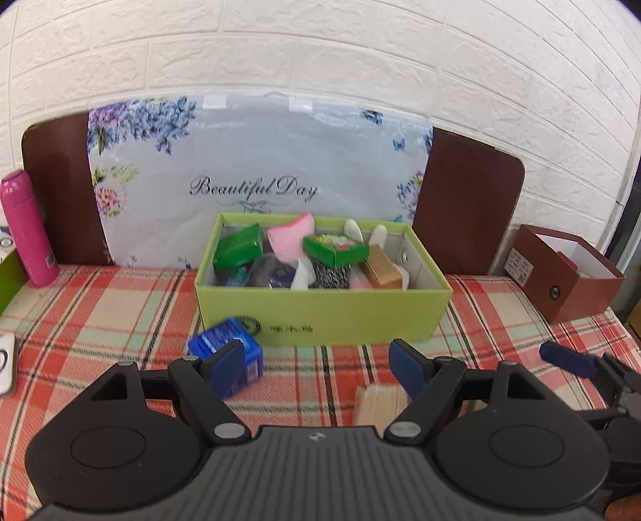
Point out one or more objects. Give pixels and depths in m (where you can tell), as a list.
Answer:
- tan block [382, 270]: 0.362 m
- pink cloth [290, 240]: 0.383 m
- green box [320, 308]: 0.304 m
- blue packet [251, 347]
- checked worktop [100, 296]: 0.350 m

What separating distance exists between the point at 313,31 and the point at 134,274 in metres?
0.43

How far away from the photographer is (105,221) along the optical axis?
1.207ft

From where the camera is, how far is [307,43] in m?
0.30

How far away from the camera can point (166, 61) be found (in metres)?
0.28

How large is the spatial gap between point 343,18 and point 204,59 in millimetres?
187

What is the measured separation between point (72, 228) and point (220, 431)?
50.0 centimetres

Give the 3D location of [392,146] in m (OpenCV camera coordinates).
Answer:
(0.104, -0.170, 0.371)

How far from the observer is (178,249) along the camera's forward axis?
16.61 inches

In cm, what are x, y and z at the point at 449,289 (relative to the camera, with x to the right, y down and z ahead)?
(15.3, 2.1, 31.7)

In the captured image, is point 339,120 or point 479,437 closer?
point 479,437

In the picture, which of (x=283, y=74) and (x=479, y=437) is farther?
(x=283, y=74)

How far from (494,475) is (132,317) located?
403mm

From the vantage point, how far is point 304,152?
0.36 meters

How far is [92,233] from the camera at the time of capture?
0.38m

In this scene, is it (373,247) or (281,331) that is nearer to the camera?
(281,331)

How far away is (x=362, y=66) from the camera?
323mm

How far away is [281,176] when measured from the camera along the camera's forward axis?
1.243ft
